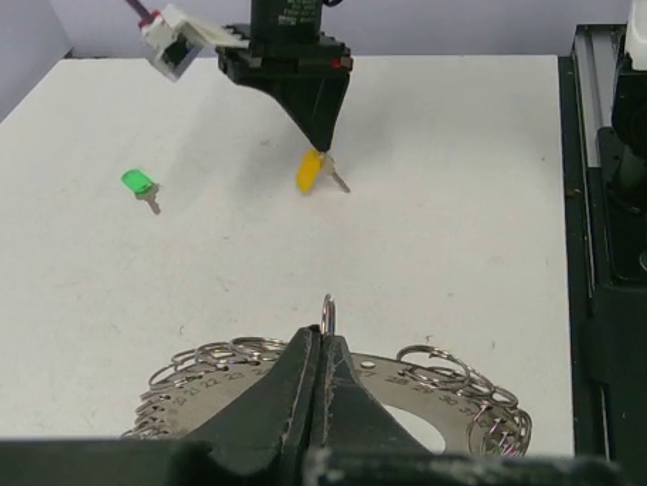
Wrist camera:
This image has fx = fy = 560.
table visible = Yes
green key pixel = [139, 183]
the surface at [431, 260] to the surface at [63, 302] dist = 34.1 cm
